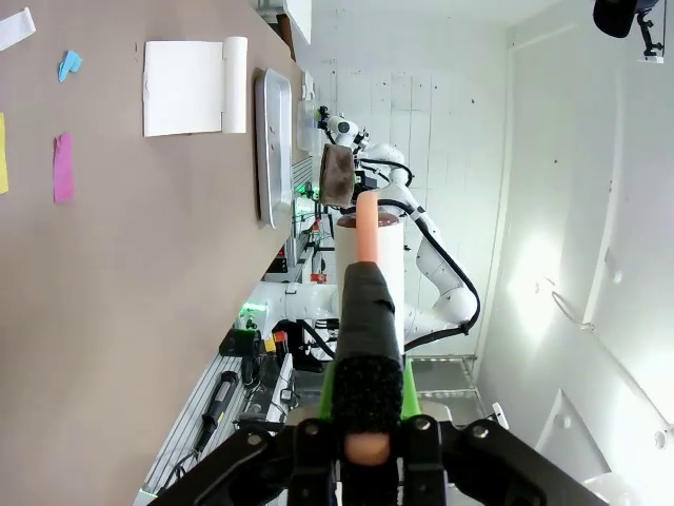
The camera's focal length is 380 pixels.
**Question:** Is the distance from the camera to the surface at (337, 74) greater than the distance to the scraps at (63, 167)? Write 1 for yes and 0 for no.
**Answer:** 1

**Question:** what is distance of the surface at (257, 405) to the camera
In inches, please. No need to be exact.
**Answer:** 46 in

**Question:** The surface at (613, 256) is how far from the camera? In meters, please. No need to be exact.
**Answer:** 1.95 m

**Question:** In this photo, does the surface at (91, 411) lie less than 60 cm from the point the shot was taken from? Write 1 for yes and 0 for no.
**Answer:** 1

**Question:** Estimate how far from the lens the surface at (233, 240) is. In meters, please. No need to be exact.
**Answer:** 0.66 m

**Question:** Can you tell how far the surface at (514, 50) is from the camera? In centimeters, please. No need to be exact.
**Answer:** 317 cm

